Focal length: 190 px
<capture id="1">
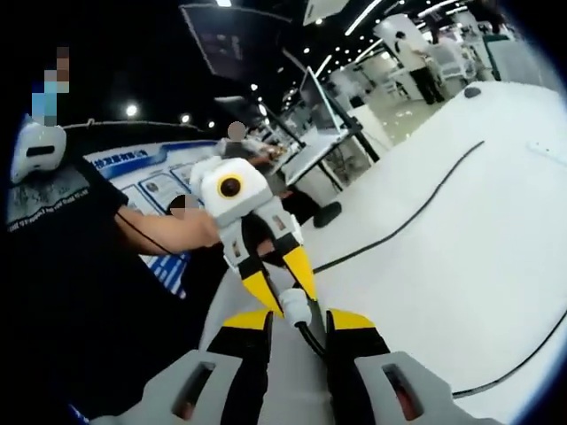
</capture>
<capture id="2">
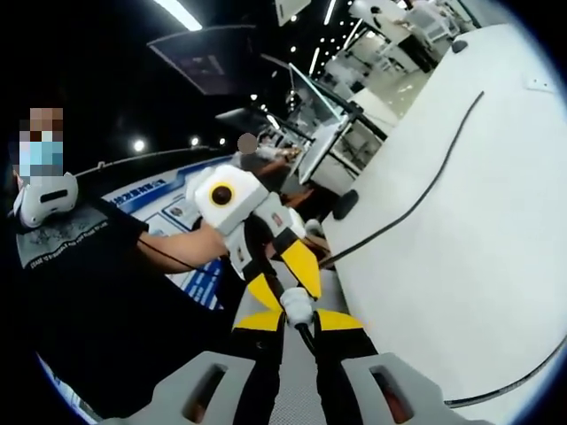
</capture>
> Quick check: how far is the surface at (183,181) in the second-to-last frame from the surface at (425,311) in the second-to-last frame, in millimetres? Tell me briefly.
Straight line: 2508 mm.
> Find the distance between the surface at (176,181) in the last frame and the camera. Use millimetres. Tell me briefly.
Looks like 2139 mm.
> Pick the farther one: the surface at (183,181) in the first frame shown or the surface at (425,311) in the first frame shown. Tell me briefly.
The surface at (183,181) in the first frame shown.
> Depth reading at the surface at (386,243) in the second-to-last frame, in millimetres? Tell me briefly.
The surface at (386,243) in the second-to-last frame sits about 316 mm away.
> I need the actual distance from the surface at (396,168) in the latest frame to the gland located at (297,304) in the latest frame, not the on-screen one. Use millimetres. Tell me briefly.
Approximately 413 mm.
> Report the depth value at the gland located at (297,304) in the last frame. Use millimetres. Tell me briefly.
Looks like 113 mm.
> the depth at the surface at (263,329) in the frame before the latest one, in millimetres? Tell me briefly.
Somewhere near 79 mm.
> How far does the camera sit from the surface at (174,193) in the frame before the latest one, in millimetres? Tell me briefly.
That's 1798 mm.
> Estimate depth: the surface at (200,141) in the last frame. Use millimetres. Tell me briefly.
Its depth is about 3126 mm.
